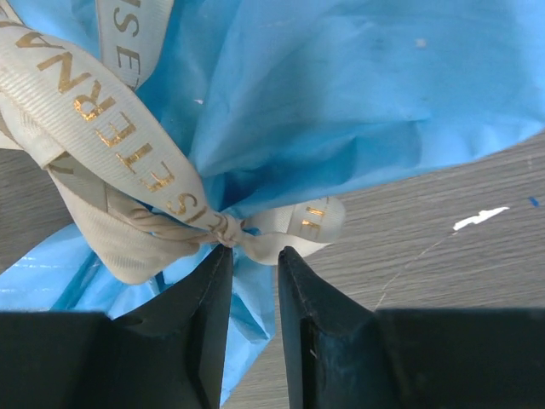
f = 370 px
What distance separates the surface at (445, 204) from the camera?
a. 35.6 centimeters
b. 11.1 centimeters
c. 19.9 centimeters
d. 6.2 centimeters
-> c
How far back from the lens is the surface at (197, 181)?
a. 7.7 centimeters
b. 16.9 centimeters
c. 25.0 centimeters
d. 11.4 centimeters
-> d
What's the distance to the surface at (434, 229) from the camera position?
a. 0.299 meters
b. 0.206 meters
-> b
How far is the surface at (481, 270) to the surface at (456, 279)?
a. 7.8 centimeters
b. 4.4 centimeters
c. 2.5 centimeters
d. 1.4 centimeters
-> d
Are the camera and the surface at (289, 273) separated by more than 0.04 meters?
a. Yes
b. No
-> a
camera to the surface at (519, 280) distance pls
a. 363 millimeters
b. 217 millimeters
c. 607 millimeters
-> b
